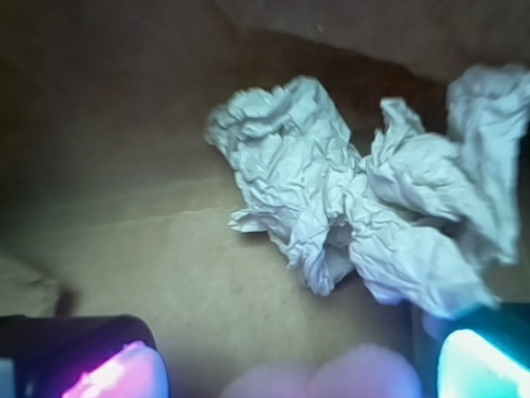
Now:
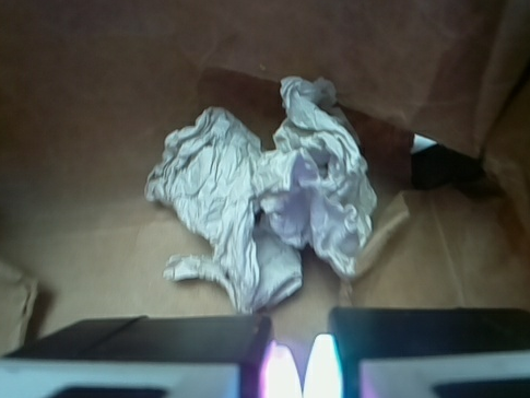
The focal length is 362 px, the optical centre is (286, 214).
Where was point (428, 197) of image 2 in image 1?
hidden
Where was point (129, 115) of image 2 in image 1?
[156, 87]
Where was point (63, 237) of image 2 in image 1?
[85, 230]
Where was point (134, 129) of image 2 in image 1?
[162, 104]
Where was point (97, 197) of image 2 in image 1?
[121, 184]
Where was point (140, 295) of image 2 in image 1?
[175, 294]
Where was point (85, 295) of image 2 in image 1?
[113, 296]
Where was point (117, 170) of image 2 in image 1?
[143, 152]
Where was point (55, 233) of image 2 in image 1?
[75, 226]
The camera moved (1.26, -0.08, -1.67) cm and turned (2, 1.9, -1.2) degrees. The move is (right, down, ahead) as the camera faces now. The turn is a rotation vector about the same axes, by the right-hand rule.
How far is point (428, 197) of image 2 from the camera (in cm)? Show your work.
In image 1: hidden, so can't triangulate
Depth ≈ 13.9 cm
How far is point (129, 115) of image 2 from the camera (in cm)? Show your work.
In image 1: (156, 87)
Lens distortion: small
Corrected for the turn = (156, 87) rotated by (-2, -1.9, 1.2) degrees = (146, 97)
Disparity in y = 97 - 115 = -18 px
Pixels from centre = 97 - 214 = -117 px
Depth = (focal length * move down - pixels from centre * move ahead) / disparity = (362 * (-0.08) - (-117) * (-1.67)) / (-18) = (-28.96 - 195.39) / (-18) = -224.35 / (-18) = 12.5 cm
